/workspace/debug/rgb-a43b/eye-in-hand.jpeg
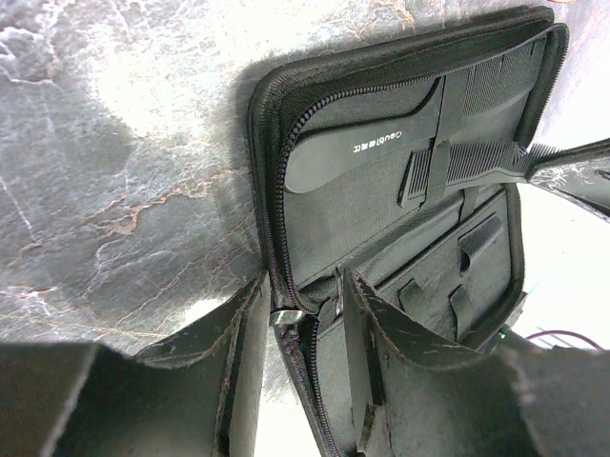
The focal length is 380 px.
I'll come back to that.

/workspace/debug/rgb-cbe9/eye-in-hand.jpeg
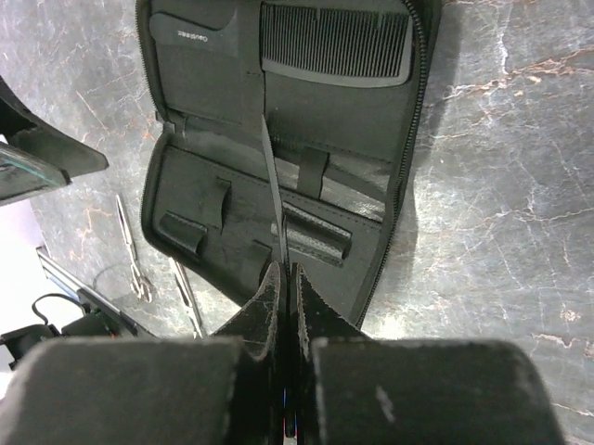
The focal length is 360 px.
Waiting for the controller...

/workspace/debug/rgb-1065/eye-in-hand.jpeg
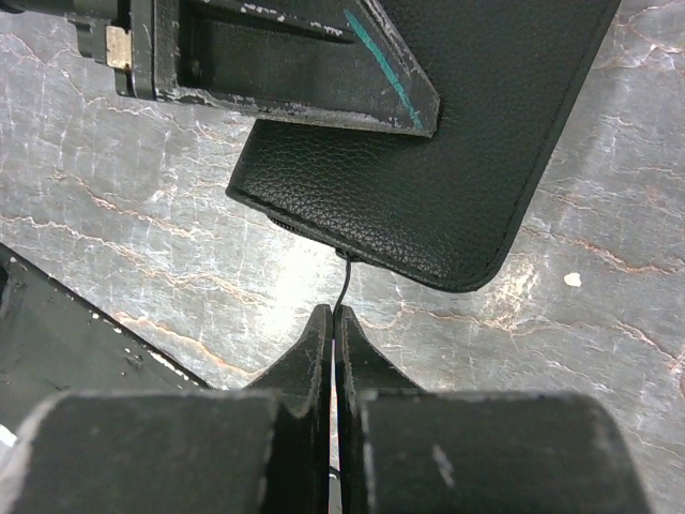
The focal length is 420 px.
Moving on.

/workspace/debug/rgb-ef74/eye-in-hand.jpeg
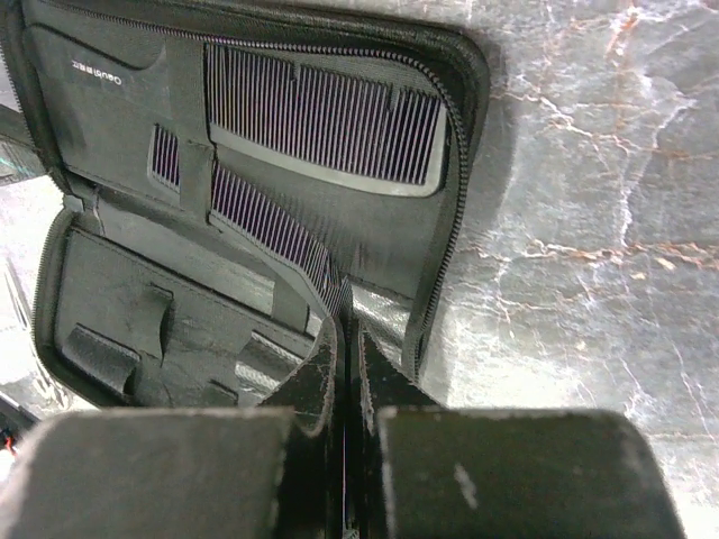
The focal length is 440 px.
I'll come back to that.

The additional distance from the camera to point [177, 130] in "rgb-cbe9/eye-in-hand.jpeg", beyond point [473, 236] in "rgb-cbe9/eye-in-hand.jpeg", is 107 mm.
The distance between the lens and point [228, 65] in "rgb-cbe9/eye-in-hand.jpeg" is 237 mm.
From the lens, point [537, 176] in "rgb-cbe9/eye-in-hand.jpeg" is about 159 mm away.
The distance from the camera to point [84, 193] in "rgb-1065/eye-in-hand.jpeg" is 260 mm.
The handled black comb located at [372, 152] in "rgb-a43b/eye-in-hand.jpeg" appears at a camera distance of 148 mm.
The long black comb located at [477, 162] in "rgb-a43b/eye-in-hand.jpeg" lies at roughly 215 mm from the camera.
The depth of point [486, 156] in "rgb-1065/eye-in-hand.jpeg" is 132 mm.
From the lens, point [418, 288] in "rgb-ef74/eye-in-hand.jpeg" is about 154 mm away.
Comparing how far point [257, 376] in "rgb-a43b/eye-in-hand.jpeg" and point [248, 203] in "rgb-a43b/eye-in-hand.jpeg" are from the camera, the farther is point [248, 203] in "rgb-a43b/eye-in-hand.jpeg".
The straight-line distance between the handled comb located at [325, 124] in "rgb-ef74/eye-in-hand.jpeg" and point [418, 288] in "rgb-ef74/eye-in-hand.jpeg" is 64 mm.
